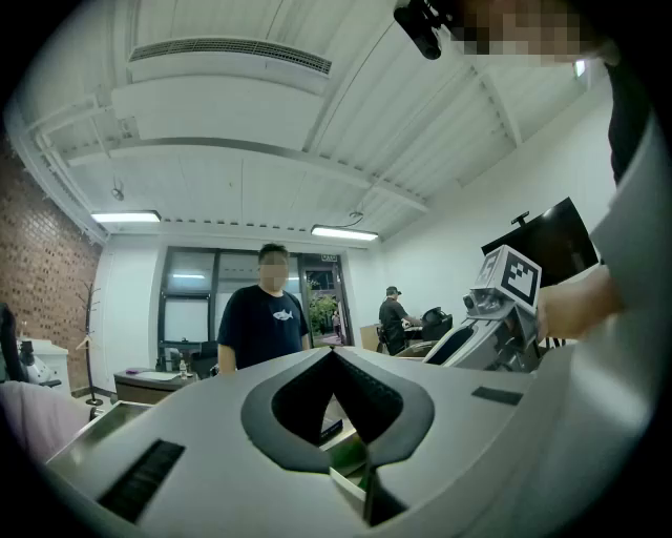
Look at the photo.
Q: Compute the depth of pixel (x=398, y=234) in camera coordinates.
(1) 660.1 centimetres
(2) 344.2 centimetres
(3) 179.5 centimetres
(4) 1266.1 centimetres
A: (2) 344.2 centimetres
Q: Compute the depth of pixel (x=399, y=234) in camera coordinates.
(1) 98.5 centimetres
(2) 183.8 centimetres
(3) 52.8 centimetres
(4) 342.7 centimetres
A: (4) 342.7 centimetres
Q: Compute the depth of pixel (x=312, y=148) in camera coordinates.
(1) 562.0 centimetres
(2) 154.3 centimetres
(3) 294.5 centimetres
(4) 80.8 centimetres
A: (2) 154.3 centimetres
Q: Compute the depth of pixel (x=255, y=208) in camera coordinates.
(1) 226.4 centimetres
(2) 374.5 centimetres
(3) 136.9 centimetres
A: (1) 226.4 centimetres
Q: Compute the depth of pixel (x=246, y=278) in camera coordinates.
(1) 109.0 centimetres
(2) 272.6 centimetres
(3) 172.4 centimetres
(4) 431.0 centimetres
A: (2) 272.6 centimetres
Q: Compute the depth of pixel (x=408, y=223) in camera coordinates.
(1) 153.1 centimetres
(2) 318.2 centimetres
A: (2) 318.2 centimetres
